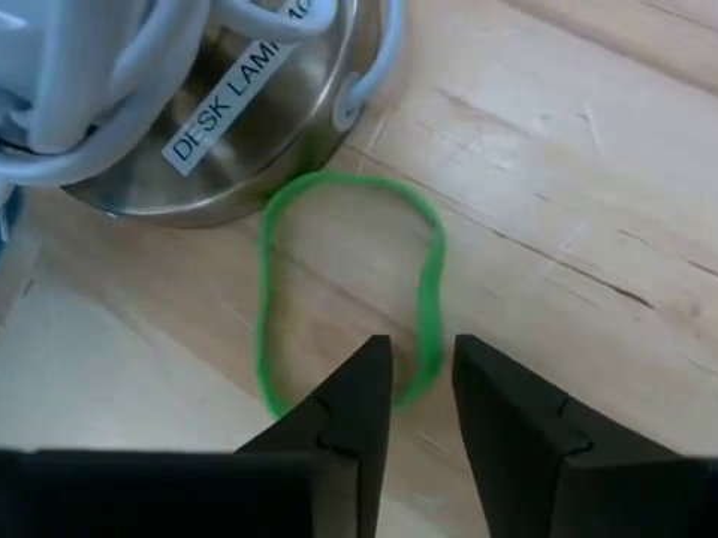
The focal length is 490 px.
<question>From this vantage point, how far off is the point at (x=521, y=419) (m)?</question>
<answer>About 0.067 meters.</answer>
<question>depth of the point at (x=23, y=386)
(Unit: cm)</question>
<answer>13.4 centimeters or so.</answer>
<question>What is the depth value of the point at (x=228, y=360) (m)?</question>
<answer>Close to 0.120 meters.</answer>
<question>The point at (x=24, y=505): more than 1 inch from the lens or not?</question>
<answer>yep</answer>
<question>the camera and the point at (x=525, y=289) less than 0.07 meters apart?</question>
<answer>nope</answer>
